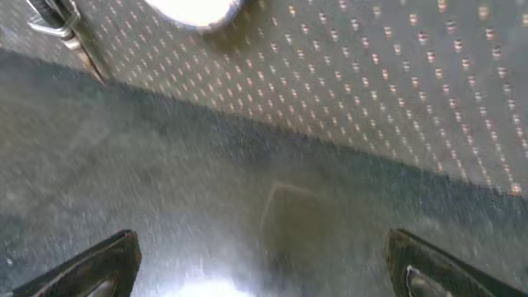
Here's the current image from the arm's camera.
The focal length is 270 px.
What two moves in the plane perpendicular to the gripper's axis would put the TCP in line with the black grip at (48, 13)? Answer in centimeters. Move the gripper 24 cm left and 7 cm up.
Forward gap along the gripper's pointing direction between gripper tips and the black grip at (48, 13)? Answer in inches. Looks like 10 in.
